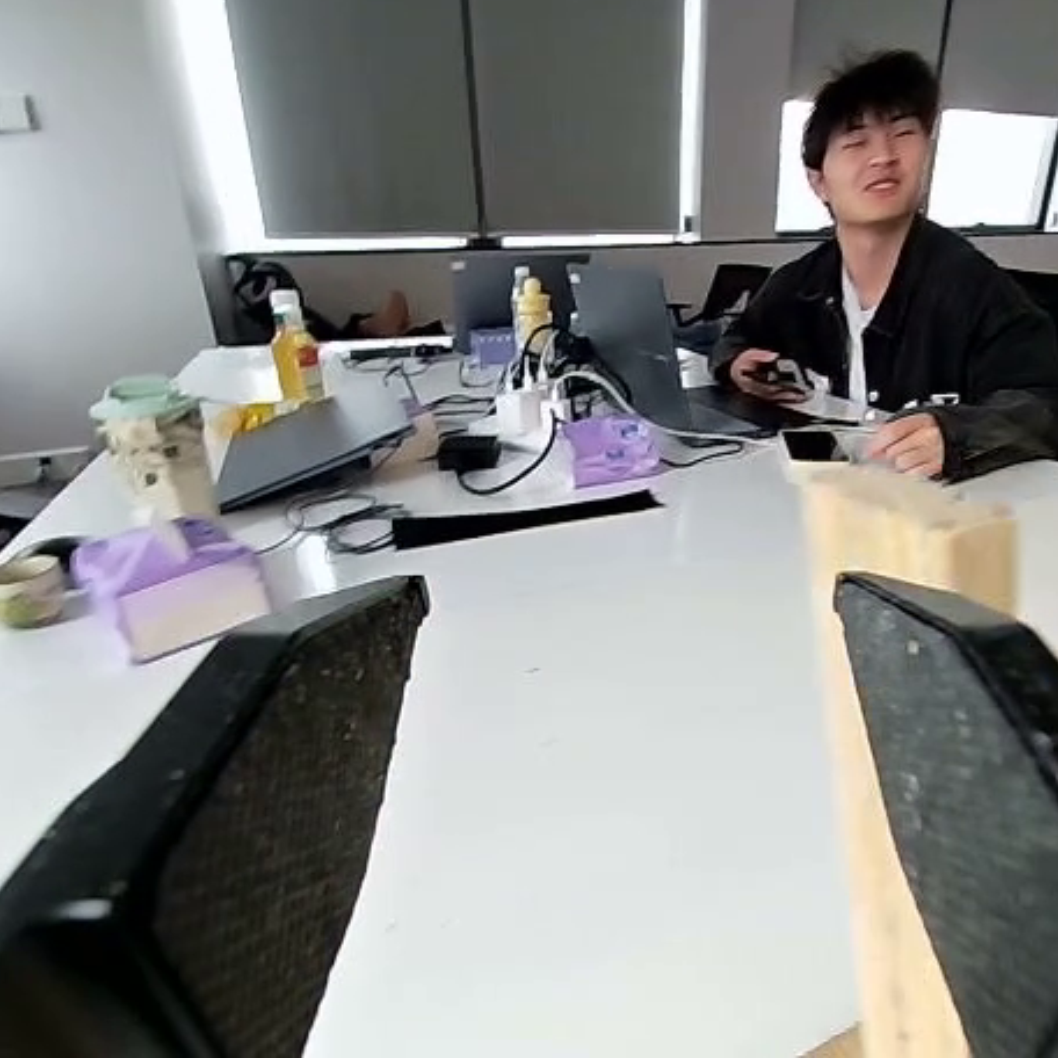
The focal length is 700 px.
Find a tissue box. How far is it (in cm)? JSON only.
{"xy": [175, 583], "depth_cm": 50.5}
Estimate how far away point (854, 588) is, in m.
0.094
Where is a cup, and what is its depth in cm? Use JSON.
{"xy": [19, 592], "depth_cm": 55.1}
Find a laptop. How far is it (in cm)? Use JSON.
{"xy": [618, 344], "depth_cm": 100.4}
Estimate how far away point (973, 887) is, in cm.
6.4
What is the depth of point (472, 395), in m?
1.388
